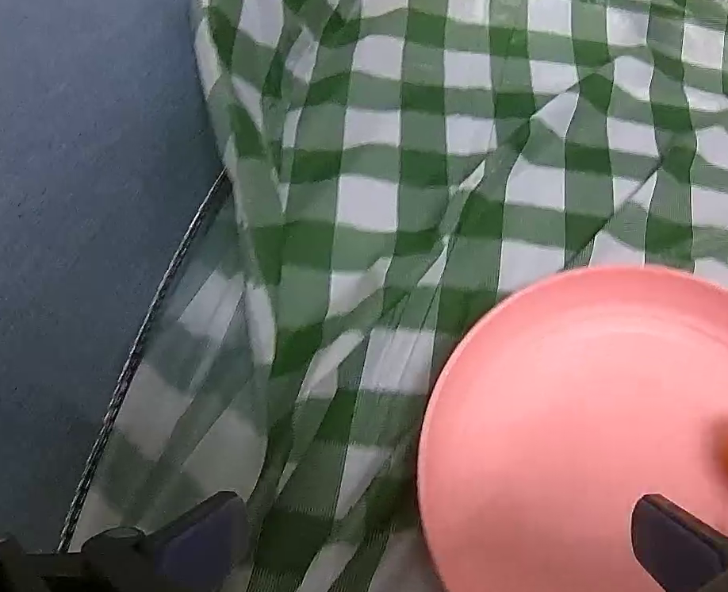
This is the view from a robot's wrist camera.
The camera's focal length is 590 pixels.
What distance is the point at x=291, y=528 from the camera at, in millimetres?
Around 213 mm
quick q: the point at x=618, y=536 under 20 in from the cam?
Yep
